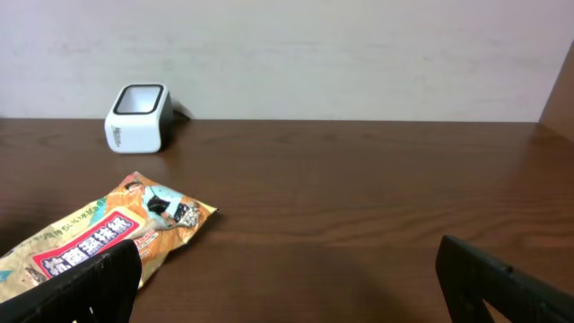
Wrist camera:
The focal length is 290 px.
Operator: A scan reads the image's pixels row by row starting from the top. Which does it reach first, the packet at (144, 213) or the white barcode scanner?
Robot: The white barcode scanner
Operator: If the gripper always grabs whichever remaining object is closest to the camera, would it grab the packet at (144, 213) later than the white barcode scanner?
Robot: No
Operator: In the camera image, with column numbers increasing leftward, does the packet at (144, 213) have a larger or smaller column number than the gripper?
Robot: Larger
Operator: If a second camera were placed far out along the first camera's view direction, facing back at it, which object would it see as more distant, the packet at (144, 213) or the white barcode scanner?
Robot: The packet
